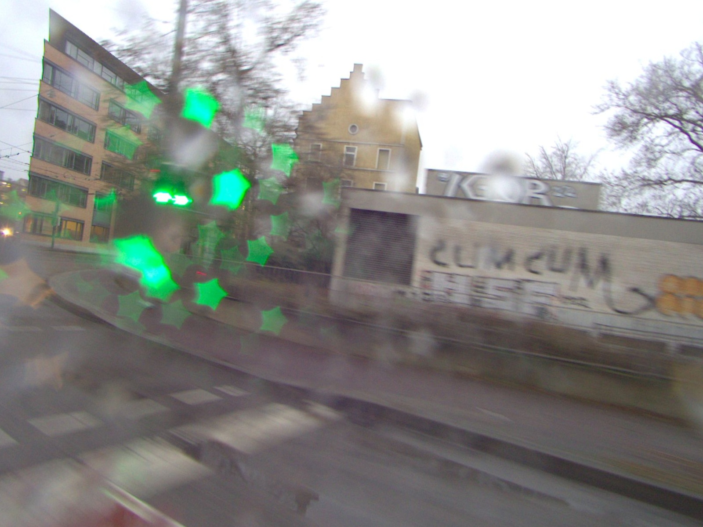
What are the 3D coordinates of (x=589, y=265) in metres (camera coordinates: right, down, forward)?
(9.24, 0.08, 17.49)

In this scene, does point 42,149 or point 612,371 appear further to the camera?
point 42,149

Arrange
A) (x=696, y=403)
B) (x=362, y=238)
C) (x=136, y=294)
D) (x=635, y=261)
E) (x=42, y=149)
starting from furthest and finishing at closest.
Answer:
(x=42, y=149), (x=362, y=238), (x=635, y=261), (x=136, y=294), (x=696, y=403)

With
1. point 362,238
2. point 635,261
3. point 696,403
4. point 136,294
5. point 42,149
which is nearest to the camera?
point 696,403

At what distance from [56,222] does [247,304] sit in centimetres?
4224

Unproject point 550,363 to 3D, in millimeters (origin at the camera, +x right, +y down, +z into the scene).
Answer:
(3107, 1522, 6968)

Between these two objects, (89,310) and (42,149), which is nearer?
(89,310)

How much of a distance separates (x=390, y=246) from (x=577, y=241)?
288 inches

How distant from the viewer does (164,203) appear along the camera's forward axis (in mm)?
8838

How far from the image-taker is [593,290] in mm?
17452

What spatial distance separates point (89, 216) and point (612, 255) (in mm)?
49869

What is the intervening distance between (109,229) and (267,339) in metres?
50.6

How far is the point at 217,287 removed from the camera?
1027 cm

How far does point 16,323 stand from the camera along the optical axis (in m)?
6.93

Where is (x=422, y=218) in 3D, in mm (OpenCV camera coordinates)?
(2949, -1793, 18526)

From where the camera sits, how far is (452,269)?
18.3m

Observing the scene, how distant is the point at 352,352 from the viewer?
806 centimetres

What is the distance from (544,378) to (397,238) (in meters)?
16.6

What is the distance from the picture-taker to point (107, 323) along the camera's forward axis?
841 cm

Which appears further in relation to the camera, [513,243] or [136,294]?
[513,243]

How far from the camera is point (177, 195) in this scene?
8.91 meters

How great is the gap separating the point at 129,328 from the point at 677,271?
18.8 meters

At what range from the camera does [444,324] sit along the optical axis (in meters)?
8.07
